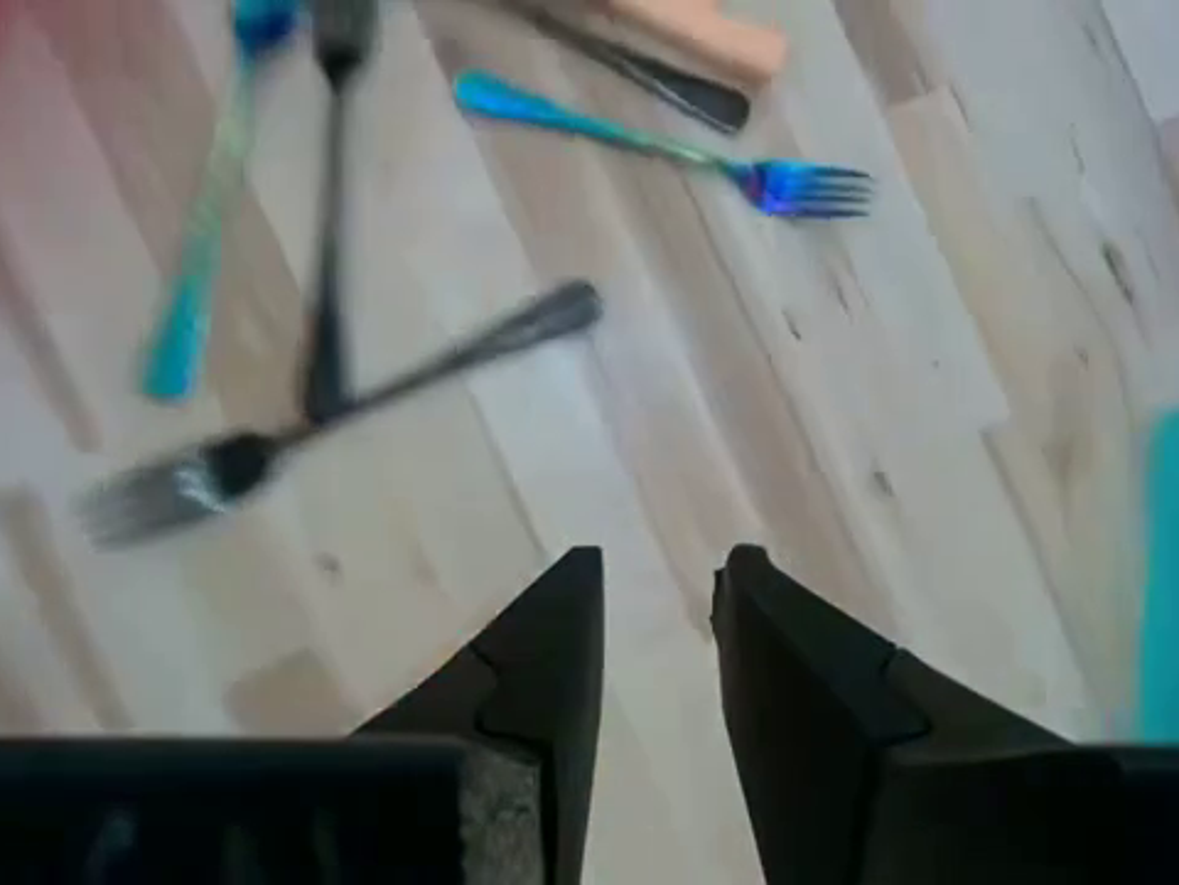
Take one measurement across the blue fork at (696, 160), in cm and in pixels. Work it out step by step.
True size ≈ 18.5 cm
Opposite edges: (456, 97), (866, 206)
Size in the image = √((866 - 456)² + (206 - 97)²) = 424 px
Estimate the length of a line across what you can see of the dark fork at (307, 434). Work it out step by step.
True size ≈ 21.4 cm
Opposite edges: (87, 530), (601, 308)
Size in the image = √((601 - 87)² + (530 - 308)²) = 560 px
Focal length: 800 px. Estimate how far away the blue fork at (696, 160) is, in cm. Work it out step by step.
Depth = focal length × true size / size in the image = 800 × 18.5 / 424 = 34.9 cm
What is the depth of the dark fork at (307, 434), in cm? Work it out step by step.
Depth = focal length × true size / size in the image = 800 × 21.4 / 560 = 30.6 cm
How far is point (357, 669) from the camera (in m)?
0.306
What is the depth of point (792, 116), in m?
0.350
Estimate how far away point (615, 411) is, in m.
0.330
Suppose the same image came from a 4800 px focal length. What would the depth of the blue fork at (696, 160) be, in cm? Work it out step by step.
Depth = focal length × true size / size in the image = 4800 × 18.5 / 424 = 209.4 cm
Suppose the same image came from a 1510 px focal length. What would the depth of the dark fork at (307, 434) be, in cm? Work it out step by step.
Depth = focal length × true size / size in the image = 1510 × 21.4 / 560 = 57.7 cm
